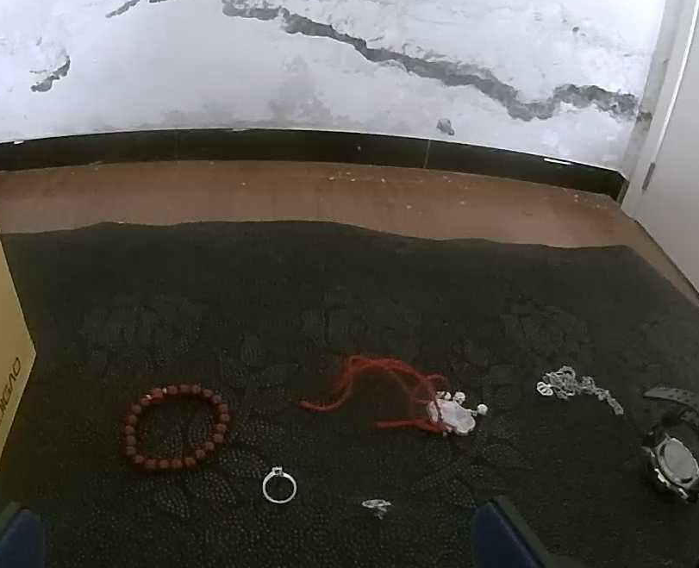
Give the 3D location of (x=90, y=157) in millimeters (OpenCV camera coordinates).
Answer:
(-801, -428, 1508)

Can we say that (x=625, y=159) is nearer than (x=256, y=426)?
No

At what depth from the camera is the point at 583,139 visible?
1750 millimetres

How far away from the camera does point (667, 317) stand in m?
0.488

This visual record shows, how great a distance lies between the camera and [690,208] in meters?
1.492

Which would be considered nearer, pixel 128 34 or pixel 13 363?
pixel 13 363

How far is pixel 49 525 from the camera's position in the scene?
9.00 inches

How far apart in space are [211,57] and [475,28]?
80.3cm

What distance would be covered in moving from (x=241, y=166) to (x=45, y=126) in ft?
2.129

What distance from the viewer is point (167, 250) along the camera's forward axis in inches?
17.41

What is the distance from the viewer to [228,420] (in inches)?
12.01

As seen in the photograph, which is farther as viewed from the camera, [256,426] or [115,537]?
[256,426]

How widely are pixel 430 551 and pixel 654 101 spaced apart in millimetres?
1920

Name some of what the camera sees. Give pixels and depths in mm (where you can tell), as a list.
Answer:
- black watch [681, 450]: 322 mm
- silver chain [578, 390]
- pale pendant [452, 415]: 333 mm
- silver ring [277, 485]
- red bead bracelet [175, 427]

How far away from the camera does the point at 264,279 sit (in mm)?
425

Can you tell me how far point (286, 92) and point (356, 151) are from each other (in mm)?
292

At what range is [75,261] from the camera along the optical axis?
41.4cm

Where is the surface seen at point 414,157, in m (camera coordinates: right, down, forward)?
(0.221, -0.418, 1.707)
